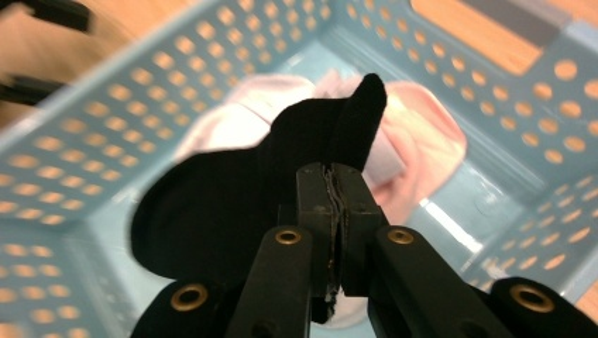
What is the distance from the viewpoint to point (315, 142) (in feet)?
0.541

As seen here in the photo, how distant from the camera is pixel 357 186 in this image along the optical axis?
0.091 metres

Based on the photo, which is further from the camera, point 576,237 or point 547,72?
point 547,72

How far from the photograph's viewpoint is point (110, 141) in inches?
7.32

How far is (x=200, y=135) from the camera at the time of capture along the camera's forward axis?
0.207 meters

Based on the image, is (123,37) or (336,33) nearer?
(336,33)

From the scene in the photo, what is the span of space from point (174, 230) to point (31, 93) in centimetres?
13.4

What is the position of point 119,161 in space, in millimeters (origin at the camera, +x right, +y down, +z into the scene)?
(-117, -5, 200)

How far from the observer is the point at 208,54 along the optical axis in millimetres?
190

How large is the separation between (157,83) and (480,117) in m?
0.202

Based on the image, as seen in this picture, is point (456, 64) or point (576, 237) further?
point (456, 64)

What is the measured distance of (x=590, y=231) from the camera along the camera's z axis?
11.3 centimetres

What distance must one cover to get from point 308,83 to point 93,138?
140mm

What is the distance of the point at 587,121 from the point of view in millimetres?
148

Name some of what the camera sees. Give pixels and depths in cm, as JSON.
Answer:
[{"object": "basket", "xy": [127, 90], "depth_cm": 17.1}, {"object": "black sock", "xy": [212, 211], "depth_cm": 19.0}]

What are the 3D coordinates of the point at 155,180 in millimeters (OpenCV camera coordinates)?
(-90, 8, 193)

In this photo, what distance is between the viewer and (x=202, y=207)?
0.191 m

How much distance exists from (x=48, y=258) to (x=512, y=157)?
300 millimetres
